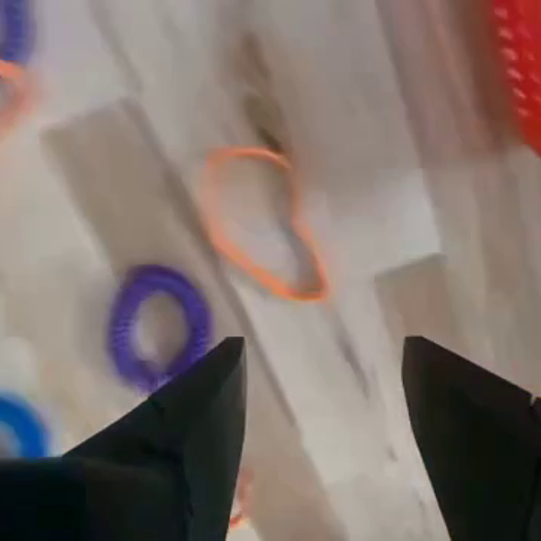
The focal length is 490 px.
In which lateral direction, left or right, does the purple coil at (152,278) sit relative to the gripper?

My answer: left.

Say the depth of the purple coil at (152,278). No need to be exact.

Its depth is about 20 cm.

